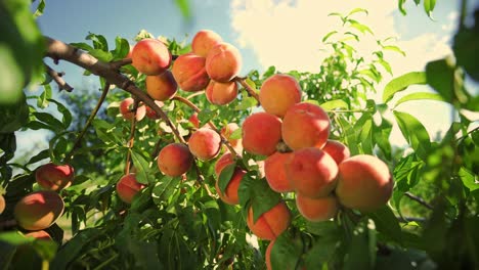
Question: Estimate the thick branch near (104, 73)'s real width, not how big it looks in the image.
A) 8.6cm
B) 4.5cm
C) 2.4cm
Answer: C

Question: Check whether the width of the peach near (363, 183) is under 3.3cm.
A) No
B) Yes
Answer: A

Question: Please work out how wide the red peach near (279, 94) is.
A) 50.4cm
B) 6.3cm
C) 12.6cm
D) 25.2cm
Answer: B

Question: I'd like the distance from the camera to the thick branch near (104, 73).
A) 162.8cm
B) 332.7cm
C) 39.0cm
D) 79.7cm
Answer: D

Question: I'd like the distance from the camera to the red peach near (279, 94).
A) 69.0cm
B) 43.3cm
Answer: A

